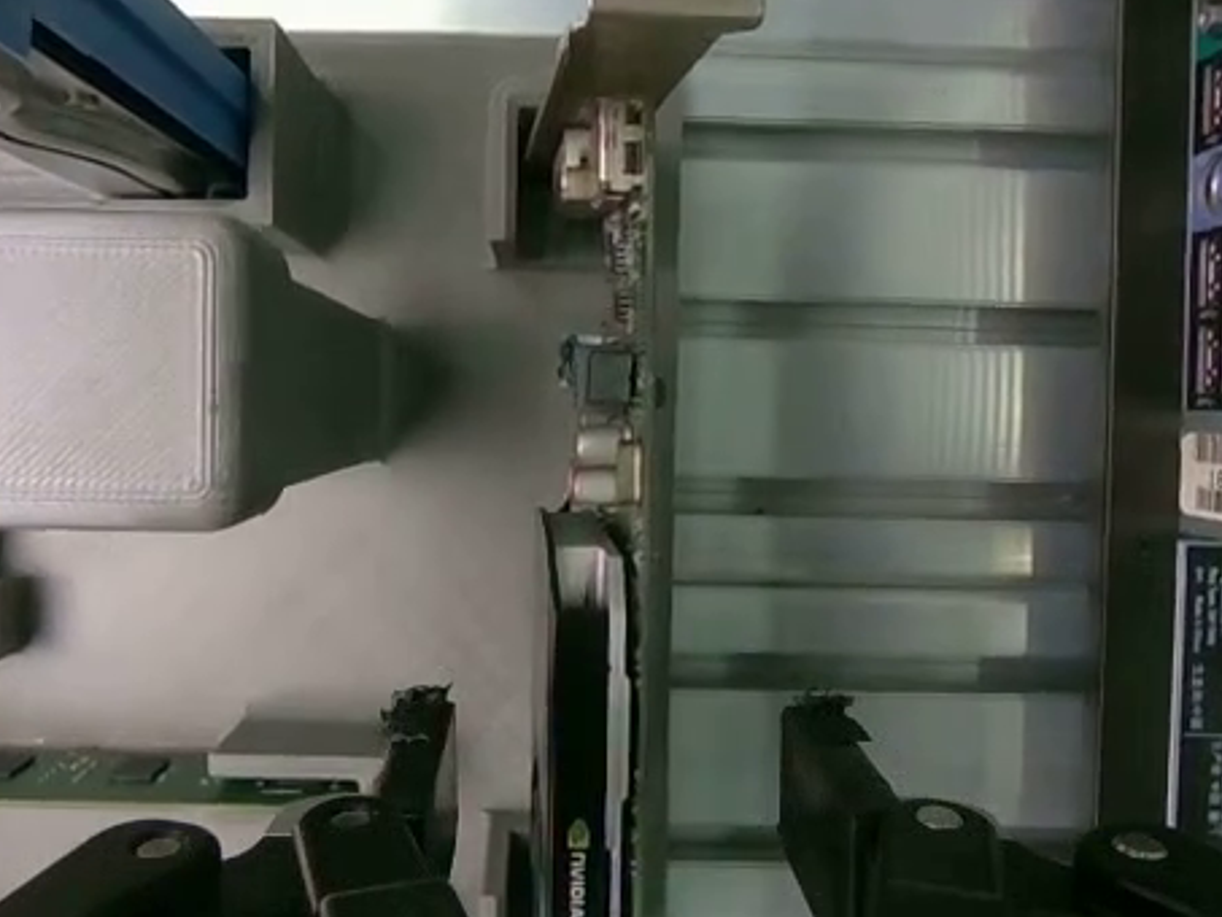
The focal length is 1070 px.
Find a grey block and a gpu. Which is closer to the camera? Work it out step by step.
Grey block: at (93, 368), depth ≈ 9.2 cm
Gpu: at (586, 840), depth ≈ 15.9 cm
Comparison: 9.2 < 15.9
Closer to the camera: grey block
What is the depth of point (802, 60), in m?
0.236
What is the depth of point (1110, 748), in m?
0.224
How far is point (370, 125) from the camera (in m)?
0.234
